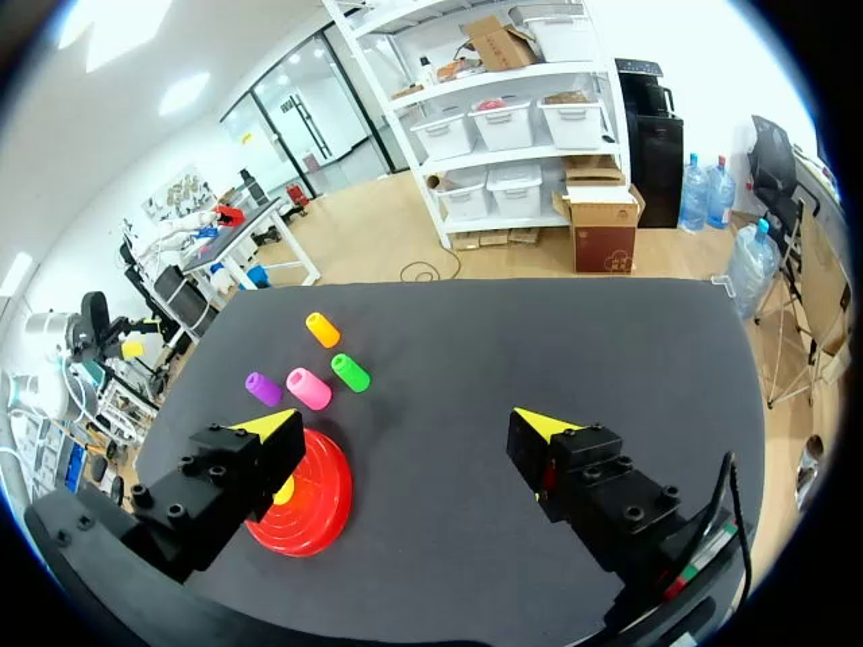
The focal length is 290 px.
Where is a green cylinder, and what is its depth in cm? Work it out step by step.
Location: (352, 374)
Opposite edges: (334, 356), (366, 388)
Span in the image = √((366 - 334)² + (388 - 356)²) = 45 px
Real span ≈ 5.7 cm
Depth = focal length × real span / span in the image = 290 × 5.7 / 45 = 36.7 cm
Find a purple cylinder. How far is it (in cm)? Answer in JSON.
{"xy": [262, 387], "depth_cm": 37.0}
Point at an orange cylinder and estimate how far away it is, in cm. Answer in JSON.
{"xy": [318, 324], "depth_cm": 41.8}
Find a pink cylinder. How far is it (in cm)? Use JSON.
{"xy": [304, 383], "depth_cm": 33.5}
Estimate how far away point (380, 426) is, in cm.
31.3
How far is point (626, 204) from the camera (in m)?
0.938
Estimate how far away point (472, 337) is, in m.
0.350
